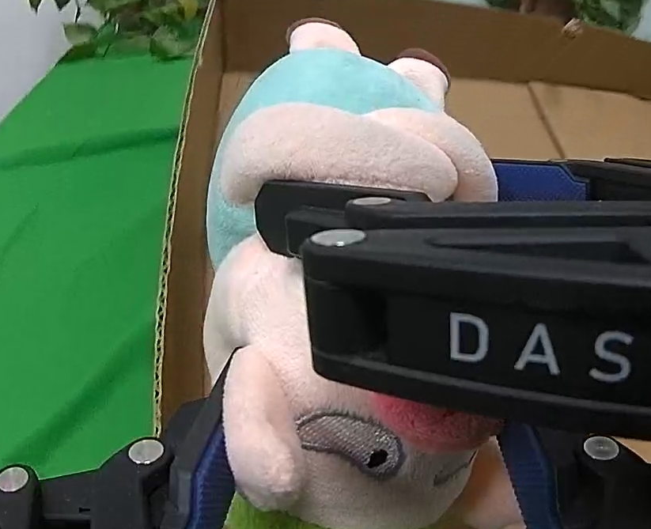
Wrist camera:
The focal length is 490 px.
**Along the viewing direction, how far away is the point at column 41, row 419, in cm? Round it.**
29 centimetres.

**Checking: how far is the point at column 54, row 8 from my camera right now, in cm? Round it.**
106 centimetres.

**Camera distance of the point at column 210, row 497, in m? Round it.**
0.08 metres.

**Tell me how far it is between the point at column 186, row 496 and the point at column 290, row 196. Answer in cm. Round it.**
7 centimetres.

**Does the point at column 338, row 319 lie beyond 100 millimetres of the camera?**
No.

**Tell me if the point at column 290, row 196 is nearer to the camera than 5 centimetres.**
No.

